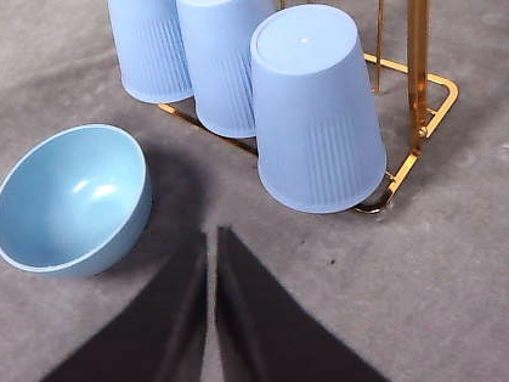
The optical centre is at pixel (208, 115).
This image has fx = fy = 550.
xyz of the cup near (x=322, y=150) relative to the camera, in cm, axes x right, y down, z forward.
(6.2, 1.9, 29.9)
